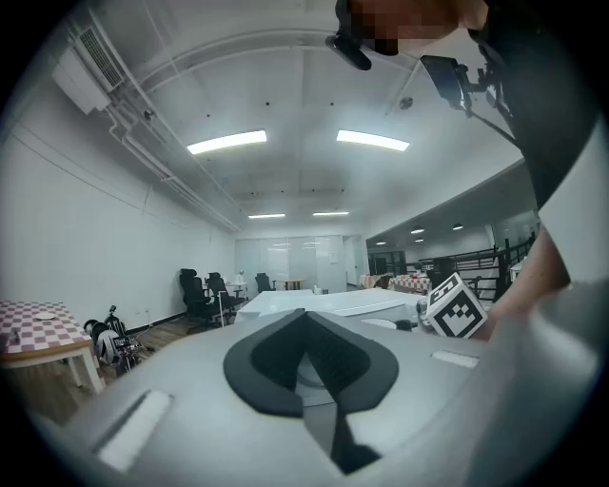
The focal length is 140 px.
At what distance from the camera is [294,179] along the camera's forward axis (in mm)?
4354

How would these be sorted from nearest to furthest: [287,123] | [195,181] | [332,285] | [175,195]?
[287,123]
[175,195]
[195,181]
[332,285]

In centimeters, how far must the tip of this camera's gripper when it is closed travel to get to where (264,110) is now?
313.9

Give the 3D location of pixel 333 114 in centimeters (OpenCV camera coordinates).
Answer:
(55.8, -239.1, 216.7)

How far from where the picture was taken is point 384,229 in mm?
4795

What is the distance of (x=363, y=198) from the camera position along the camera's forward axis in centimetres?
563.8

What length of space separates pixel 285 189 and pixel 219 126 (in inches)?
117.84

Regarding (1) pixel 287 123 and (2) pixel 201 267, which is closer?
(1) pixel 287 123

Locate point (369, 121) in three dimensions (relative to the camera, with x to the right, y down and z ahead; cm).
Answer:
(132.0, -241.0, 224.1)

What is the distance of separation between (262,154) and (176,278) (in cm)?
366.9

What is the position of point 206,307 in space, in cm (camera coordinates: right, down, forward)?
(-201.5, 138.0, 246.6)

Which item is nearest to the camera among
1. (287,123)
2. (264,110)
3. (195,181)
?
(264,110)

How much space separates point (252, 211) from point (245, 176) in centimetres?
204.8

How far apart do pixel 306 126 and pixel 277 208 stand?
145.96 inches

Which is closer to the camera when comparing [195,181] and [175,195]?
[175,195]

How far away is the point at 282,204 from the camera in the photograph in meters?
5.797

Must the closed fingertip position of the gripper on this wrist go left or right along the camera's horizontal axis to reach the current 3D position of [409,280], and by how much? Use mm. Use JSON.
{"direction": "right", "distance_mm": 1982}

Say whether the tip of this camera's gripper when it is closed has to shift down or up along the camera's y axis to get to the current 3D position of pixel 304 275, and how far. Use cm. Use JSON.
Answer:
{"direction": "down", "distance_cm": 134.2}

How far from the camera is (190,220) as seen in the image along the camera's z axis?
338.4 centimetres

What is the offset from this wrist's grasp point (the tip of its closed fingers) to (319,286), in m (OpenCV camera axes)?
(0.608, 1.806, 5.511)

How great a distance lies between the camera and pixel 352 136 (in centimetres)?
174.2

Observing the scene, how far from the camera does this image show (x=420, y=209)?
119.43 inches

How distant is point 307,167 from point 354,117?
187.9 centimetres

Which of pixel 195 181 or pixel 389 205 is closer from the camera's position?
pixel 195 181

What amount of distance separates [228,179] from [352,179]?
3980 mm

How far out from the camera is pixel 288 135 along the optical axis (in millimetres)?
2666

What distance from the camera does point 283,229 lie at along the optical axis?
19.832ft
